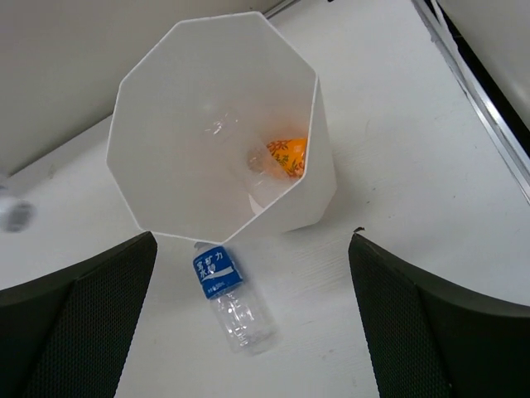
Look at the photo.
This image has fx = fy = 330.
Where does the bottle at (245, 322) sit, left or right, with respect to the gripper?
(A) right (B) left
=> (B) left
If the hand keeps moving straight where it points, how far until the fingertips are level with the bottle at (245, 322)?
(A) 10.9 centimeters (B) 5.1 centimeters (C) 23.4 centimeters (D) 2.4 centimeters
=> (A) 10.9 centimeters
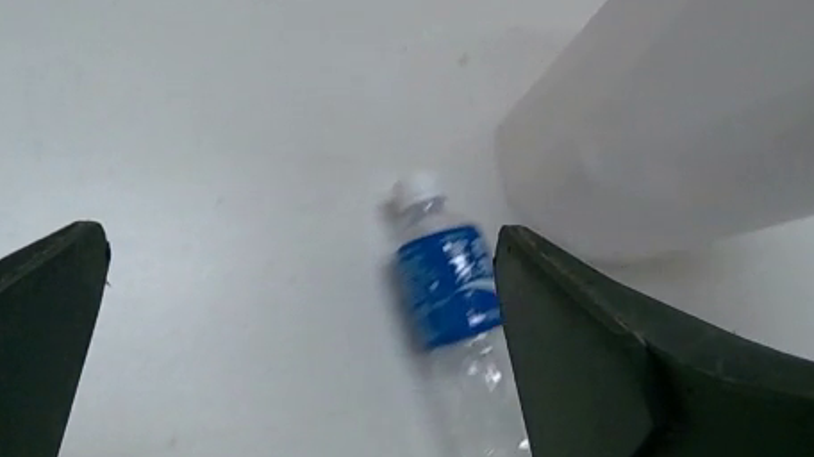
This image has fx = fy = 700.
Where does the bottle at (445, 261) sit, left or right, with respect to the gripper?
(A) left (B) right
=> (B) right
If the hand keeps moving straight where it points, how far until the fingertips are level with the bottle at (445, 261)?
(A) 14.8 centimeters (B) 23.8 centimeters
=> (A) 14.8 centimeters
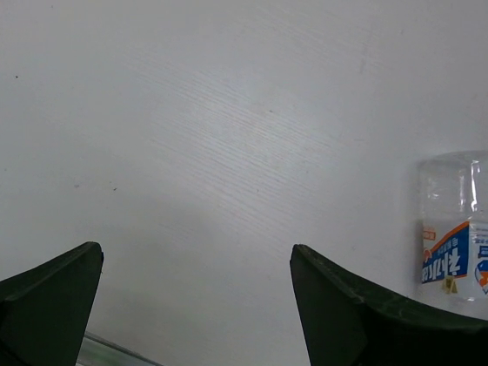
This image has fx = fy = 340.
Where does the bottle at (455, 179) sit, left or right, with respect to the gripper?
(A) left (B) right
=> (B) right
If the hand keeps moving straight where it points, how far until the fingertips are level with the bottle at (455, 179)?
(A) 18.3 centimeters (B) 26.8 centimeters
=> (A) 18.3 centimeters
